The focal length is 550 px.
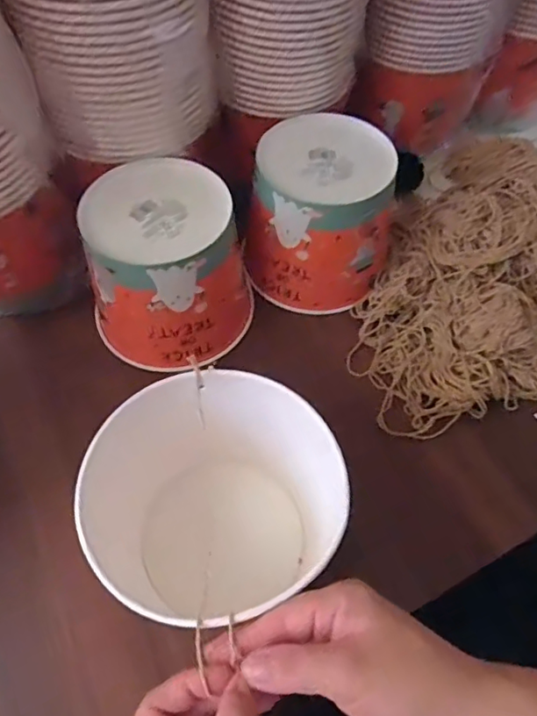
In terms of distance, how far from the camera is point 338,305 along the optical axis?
57.5cm

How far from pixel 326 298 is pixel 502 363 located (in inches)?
7.10

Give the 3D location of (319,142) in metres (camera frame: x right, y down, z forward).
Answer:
(0.049, -0.207, 0.529)

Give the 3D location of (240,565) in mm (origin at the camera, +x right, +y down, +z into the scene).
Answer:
(-22, 164, 436)

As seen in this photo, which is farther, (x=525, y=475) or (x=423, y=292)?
(x=423, y=292)

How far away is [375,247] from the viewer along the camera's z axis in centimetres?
54.4

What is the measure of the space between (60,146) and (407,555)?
45.3 centimetres

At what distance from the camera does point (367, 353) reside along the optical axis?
55.9 cm

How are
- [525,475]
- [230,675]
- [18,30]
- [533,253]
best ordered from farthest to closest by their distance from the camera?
[533,253]
[525,475]
[18,30]
[230,675]

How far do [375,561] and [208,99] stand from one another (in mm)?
441

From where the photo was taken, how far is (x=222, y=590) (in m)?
0.431

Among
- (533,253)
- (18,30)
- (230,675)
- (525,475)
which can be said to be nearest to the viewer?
(230,675)

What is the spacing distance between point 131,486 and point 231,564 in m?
0.100

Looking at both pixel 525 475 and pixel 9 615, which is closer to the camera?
pixel 9 615

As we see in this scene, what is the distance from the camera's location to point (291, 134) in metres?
0.527

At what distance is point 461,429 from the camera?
503mm

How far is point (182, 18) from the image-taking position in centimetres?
42.4

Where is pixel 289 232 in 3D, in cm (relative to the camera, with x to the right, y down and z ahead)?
(2.0, -11.6, 51.1)

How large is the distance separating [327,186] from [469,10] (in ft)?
0.734

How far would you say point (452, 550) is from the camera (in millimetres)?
447

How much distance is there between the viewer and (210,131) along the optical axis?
553 millimetres

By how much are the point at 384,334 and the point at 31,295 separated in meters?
0.368

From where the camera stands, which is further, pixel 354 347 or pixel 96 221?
pixel 354 347
